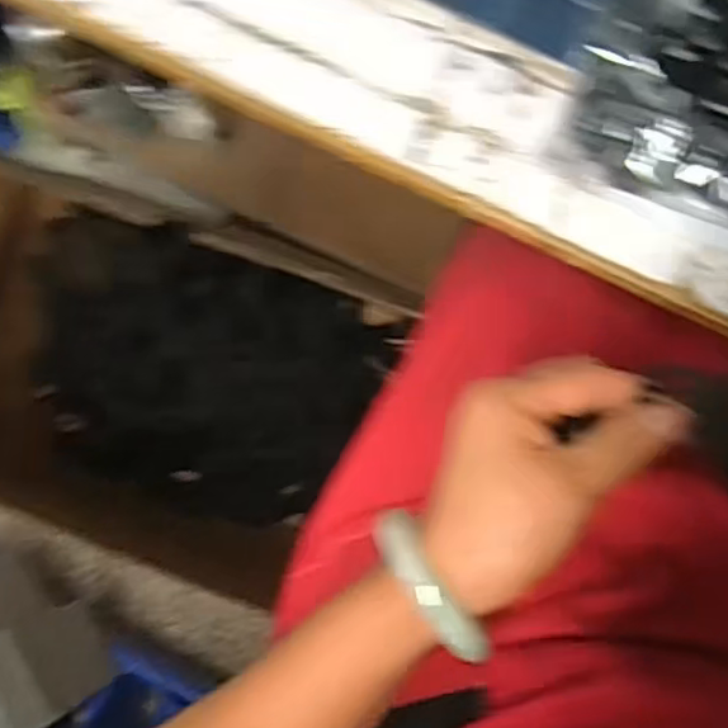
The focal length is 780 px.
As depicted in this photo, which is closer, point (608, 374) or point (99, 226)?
point (608, 374)

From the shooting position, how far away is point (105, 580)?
1147mm

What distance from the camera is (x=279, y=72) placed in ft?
1.39

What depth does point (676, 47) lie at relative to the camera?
0.38m

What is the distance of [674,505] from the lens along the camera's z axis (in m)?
0.42

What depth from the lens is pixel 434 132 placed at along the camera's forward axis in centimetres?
41.0

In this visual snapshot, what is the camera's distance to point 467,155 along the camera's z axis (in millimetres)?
404

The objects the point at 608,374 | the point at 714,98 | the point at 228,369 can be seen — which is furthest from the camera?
the point at 228,369

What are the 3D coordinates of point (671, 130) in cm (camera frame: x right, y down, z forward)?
(15.6, -11.9, 36.6)

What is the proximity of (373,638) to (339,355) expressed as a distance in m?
0.69

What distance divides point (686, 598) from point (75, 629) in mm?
789

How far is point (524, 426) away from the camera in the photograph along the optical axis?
0.31 m

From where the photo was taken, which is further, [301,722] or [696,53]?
[696,53]

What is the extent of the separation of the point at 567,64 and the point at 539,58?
16 mm

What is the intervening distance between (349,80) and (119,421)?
30.54 inches

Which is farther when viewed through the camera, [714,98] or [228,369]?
[228,369]

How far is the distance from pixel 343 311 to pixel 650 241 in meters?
0.61

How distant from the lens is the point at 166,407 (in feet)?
3.51

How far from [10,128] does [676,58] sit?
3.255 ft

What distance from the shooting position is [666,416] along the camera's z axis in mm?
308

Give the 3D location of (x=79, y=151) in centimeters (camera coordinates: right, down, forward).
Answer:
(-38.7, -30.6, 118.0)

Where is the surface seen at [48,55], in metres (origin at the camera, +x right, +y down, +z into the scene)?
(-0.318, -0.327, 0.870)

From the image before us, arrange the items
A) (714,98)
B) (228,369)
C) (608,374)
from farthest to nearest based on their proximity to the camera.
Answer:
(228,369), (714,98), (608,374)
